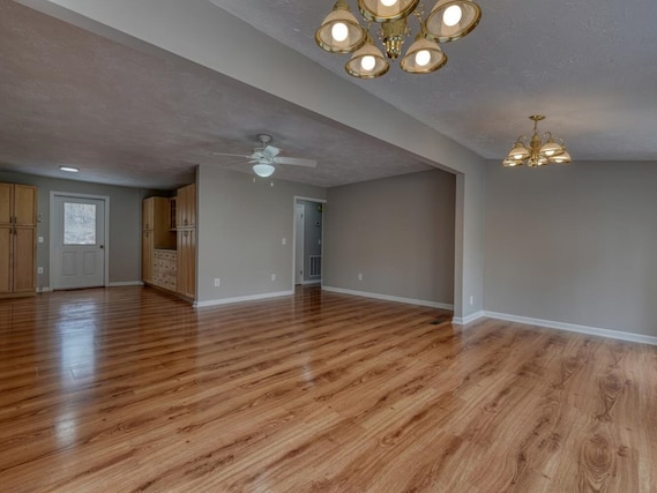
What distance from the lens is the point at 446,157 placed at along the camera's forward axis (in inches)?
156

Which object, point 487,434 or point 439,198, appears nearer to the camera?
point 487,434

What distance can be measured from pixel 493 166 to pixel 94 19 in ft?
16.2

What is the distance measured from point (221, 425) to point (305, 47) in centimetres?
247

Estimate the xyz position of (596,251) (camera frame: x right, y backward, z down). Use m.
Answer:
(3.44, -4.14, 0.06)

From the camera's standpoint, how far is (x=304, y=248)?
8.46 metres

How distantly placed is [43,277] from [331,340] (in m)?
6.78

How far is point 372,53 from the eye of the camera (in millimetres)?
1646

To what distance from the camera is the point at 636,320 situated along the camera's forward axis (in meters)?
3.89

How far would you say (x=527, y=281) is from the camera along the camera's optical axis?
4652 mm

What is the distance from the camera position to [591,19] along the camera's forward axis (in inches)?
65.1

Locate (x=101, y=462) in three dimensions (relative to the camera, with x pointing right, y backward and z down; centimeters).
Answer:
(-118, -176, 112)

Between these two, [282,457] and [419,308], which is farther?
[419,308]

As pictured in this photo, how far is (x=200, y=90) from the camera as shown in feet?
8.94

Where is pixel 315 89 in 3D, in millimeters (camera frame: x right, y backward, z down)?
(-87, -2338, -1107)

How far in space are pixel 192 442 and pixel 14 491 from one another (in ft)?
2.46

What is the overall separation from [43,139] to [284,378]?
4.21 m

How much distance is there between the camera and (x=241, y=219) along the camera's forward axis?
19.8ft

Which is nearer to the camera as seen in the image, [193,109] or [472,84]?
[472,84]

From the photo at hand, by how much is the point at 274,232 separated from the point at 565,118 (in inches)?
194

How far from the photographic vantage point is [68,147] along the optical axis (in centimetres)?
452

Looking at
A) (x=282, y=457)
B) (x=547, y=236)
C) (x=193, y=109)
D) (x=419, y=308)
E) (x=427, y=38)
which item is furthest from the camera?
(x=419, y=308)

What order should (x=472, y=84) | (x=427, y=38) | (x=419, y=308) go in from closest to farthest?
1. (x=427, y=38)
2. (x=472, y=84)
3. (x=419, y=308)
